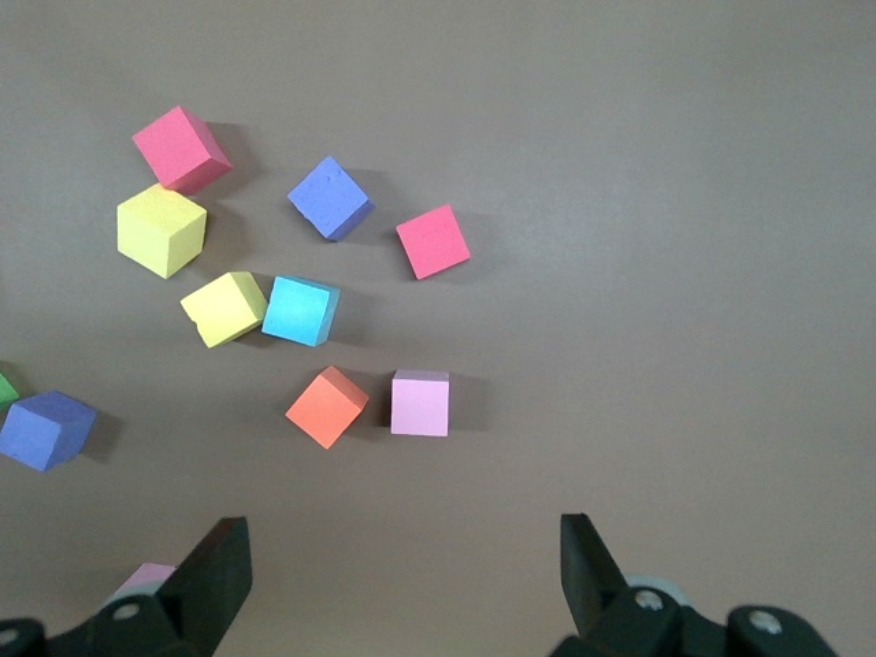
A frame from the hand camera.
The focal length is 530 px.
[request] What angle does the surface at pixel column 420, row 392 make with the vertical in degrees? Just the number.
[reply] 89
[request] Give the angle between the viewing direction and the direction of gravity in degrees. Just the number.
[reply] 6
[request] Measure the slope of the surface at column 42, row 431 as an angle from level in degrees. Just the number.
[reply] 0
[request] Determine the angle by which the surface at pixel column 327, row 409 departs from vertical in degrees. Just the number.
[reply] 89
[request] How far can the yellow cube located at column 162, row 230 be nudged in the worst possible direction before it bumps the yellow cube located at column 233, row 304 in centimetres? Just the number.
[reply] 2.8
